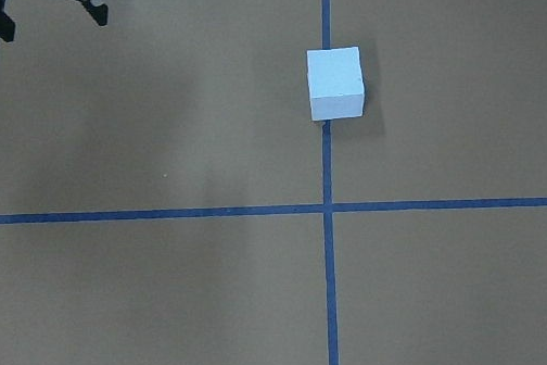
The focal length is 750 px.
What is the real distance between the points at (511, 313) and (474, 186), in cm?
14.5
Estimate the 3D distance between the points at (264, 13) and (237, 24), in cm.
3.6
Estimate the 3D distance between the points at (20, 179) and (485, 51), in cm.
56.1
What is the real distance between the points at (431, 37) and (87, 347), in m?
0.519
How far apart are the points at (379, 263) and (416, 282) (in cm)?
4.5
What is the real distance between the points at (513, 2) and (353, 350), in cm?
47.1
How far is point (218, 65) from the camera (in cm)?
89.6
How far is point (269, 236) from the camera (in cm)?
81.7
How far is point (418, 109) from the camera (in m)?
0.886
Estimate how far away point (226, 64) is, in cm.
90.0
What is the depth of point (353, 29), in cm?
92.9
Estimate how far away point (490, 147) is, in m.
0.876
